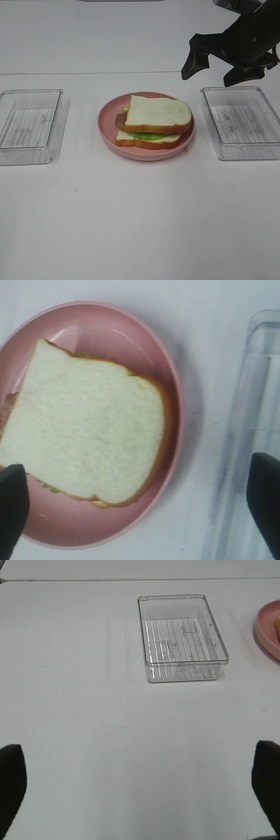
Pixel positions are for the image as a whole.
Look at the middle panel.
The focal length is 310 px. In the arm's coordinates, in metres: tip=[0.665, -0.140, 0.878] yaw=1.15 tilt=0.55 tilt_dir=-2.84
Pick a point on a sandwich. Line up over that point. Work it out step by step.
Sandwich: pixel (85, 425)
Going straight down, the gripper lands at: (192, 446)
Error right in the picture ≈ -0.070 m
Error up in the picture ≈ 0.017 m
Picture right, in the arm's axes = (cos(yaw), sin(yaw)) = (cos(1.15), sin(1.15)) = (0.408, 0.913)
Picture up, in the arm's axes = (-sin(yaw), cos(yaw)) = (-0.913, 0.408)
Move = error right × picture right + error up × picture up = -0.070 × (0.408, 0.913) + 0.017 × (-0.913, 0.408) = (-0.044, -0.057) m
Target = tip + move = (0.665, -0.140) + (-0.044, -0.057) = (0.621, -0.197) m
Length of the move = √((-0.044)² + (-0.057)²) = 0.072 m
Lined up before moving (within 0.02 m)? 0.072 ≥ 0.02, so no
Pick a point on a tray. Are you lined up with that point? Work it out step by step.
Tray: pixel (279, 418)
Going straight down, the gripper lands at: (192, 446)
Error right in the picture ≈ 0.065 m
Error up in the picture ≈ 0.024 m
Picture right, in the arm's axes = (cos(yaw), sin(yaw)) = (cos(1.15), sin(1.15)) = (0.408, 0.913)
Picture up, in the arm's axes = (-sin(yaw), cos(yaw)) = (-0.913, 0.408)
Move = error right × picture right + error up × picture up = 0.065 × (0.408, 0.913) + 0.024 × (-0.913, 0.408) = (0.005, 0.069) m
Target = tip + move = (0.665, -0.140) + (0.005, 0.069) = (0.670, -0.071) m
Length of the move = √(0.005² + 0.069²) = 0.069 m
Lined up (within 0.02 m)? 0.069 ≥ 0.02, so no
